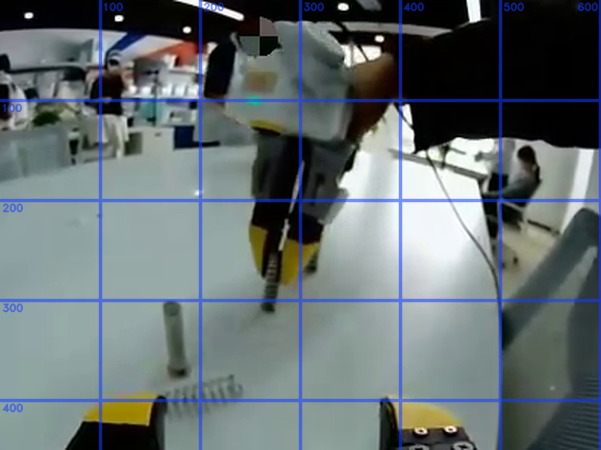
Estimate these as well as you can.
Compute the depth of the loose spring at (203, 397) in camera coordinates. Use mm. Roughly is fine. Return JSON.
{"result_mm": 180}
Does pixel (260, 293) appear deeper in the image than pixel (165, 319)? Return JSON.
{"result": true}
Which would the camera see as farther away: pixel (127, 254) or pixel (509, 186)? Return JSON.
{"result": "pixel (509, 186)"}
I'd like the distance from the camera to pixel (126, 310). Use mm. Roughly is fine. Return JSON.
{"result_mm": 252}
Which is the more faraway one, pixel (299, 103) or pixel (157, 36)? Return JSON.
{"result": "pixel (157, 36)"}
